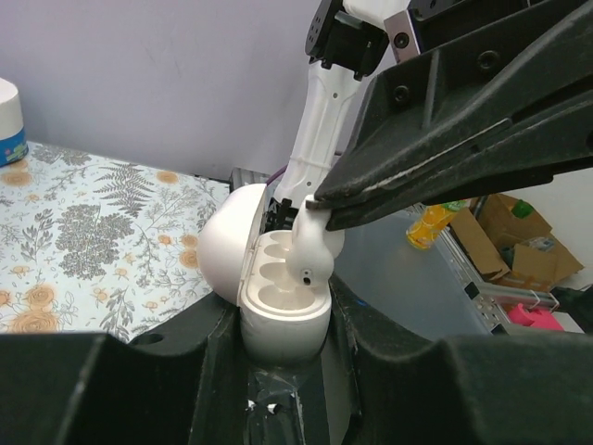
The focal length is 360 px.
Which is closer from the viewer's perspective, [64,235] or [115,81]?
[64,235]

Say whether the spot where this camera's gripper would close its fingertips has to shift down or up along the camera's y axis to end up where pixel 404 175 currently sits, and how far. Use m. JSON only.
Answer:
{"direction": "up", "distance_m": 0.030}

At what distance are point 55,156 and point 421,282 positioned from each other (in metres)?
0.733

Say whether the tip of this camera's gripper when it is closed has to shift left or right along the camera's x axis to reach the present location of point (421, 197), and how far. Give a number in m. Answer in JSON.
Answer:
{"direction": "right", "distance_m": 0.035}

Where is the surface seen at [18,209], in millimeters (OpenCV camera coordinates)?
(-392, -23, 521)

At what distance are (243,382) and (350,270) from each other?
1.961ft

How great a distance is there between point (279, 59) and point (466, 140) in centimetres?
63.9

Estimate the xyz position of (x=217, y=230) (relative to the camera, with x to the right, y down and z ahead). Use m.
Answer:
(-0.019, 0.001, 0.095)

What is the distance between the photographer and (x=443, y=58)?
0.413ft

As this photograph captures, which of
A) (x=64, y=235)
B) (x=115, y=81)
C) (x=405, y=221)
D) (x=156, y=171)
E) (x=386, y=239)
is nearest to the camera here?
(x=64, y=235)

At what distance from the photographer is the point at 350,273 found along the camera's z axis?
0.683 meters

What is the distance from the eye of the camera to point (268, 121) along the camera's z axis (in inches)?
29.13

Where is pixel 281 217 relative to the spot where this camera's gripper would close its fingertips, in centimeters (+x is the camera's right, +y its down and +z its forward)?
(-0.9, -2.9, 34.6)

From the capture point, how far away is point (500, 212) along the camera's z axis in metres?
1.869

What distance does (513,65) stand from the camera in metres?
0.092

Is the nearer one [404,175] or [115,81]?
[404,175]

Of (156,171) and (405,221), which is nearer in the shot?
(156,171)

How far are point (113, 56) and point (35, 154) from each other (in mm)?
216

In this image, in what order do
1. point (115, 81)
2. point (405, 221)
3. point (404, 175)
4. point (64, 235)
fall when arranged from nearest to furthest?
point (404, 175)
point (64, 235)
point (115, 81)
point (405, 221)

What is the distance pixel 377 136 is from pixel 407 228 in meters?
0.820

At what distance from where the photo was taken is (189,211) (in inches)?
25.66

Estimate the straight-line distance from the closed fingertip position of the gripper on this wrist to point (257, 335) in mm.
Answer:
60

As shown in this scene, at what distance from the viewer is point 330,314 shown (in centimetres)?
9.7

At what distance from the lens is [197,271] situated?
554 mm

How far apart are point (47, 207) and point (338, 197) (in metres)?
0.592

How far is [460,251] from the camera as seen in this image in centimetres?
89.6

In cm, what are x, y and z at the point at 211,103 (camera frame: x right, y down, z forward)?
(-14.9, -23.5, 69.6)
